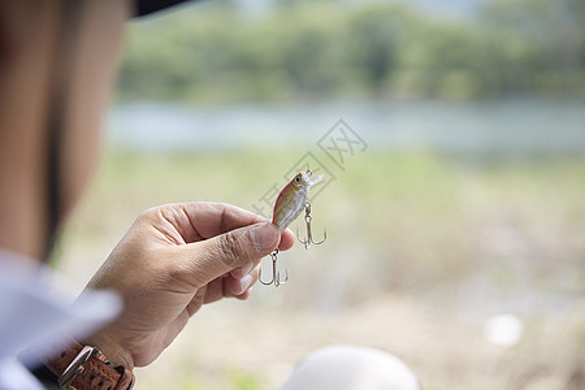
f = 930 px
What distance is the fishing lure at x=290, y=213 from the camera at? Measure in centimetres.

about 57.1 centimetres

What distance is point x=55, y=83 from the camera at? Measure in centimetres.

about 57.8 centimetres

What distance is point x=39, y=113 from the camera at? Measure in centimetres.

about 56.4 centimetres

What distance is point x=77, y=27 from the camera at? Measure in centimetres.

about 58.5 centimetres

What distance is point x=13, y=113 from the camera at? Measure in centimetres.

about 54.6 centimetres

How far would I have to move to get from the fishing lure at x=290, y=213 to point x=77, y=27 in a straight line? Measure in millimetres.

about 178 millimetres

